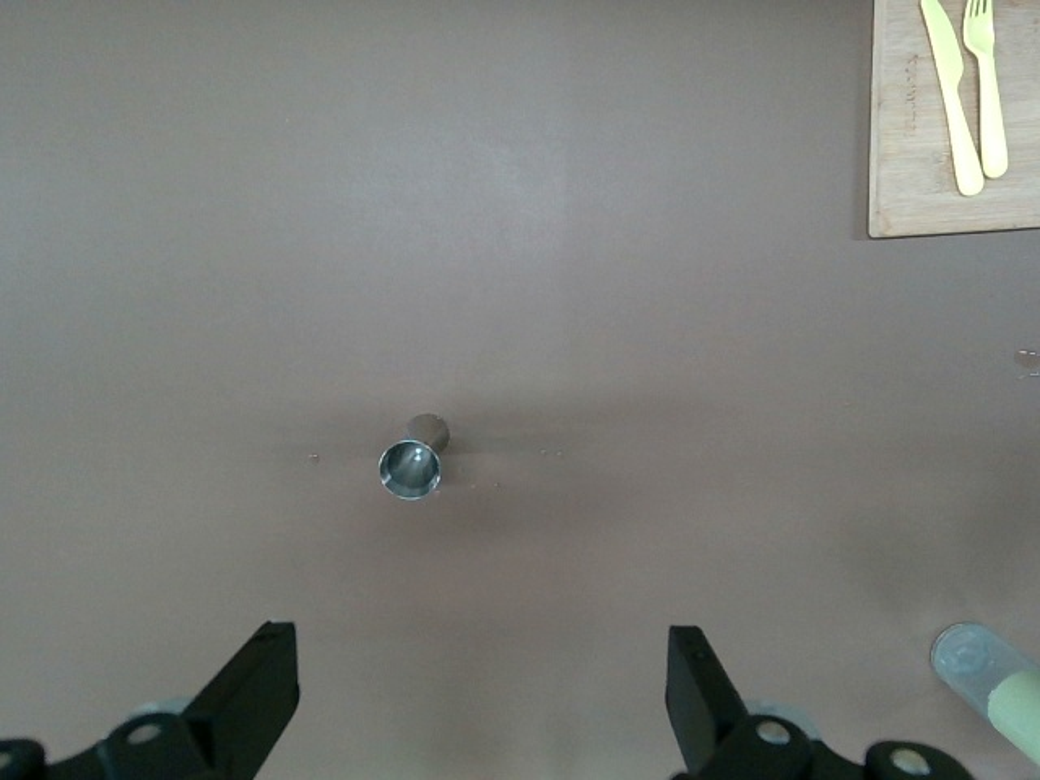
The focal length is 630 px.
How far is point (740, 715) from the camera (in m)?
0.114
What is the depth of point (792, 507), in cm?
62.8
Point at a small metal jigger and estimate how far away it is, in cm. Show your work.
Position in the image: (410, 467)
Endpoints: (400, 442), (439, 474)
Size in pixels = sqrt((439 - 400)^2 + (474 - 442)^2) = 50 px
True size: about 4.1 cm
Depth = focal length * true size / size in pixels = 630 * 4.1 / 50 = 51.7 cm
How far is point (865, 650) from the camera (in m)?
0.662
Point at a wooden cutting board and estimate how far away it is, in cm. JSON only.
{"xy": [915, 199], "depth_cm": 55.7}
